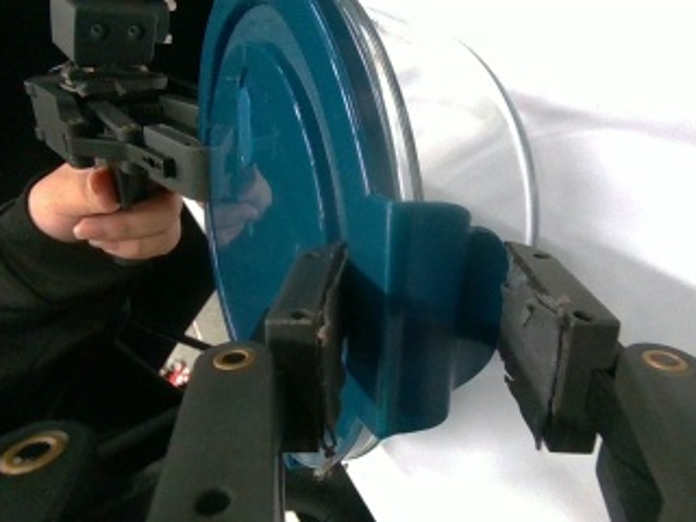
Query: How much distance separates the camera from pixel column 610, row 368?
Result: Approximately 6.9 centimeters.
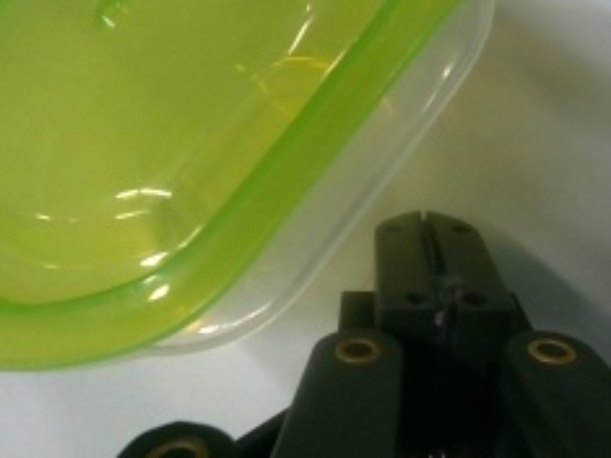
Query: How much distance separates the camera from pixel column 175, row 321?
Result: Approximately 10.4 centimeters.
